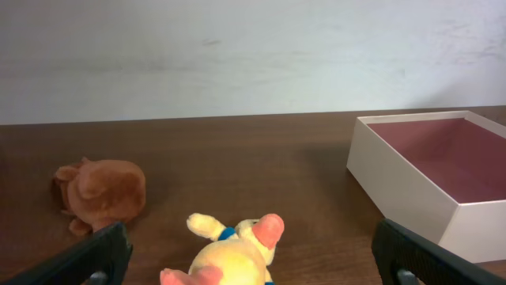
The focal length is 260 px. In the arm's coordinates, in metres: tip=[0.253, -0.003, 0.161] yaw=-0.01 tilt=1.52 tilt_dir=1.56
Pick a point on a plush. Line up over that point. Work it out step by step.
Plush: at (103, 184)
Spot straight below the gripper: below the picture
Gap right in the picture ≈ -0.172 m
Gap up in the picture ≈ 0.163 m
Picture right, in the arm's axes = (cos(yaw), sin(yaw)) = (cos(-0.01), sin(-0.01)) = (1.000, -0.010)
Picture up, in the arm's axes = (-sin(yaw), cos(yaw)) = (0.010, 1.000)
Move = gap right · picture right + gap up · picture up = -0.172 · (1.000, -0.010) + 0.163 · (0.010, 1.000) = (-0.170, 0.165) m
New position = tip + move = (0.253, -0.003) + (-0.170, 0.165) = (0.083, 0.162) m
Distance to move = √((-0.170)² + 0.165²) = 0.237 m
Already lined up (within 0.02 m)? 0.237 ≥ 0.02, so no
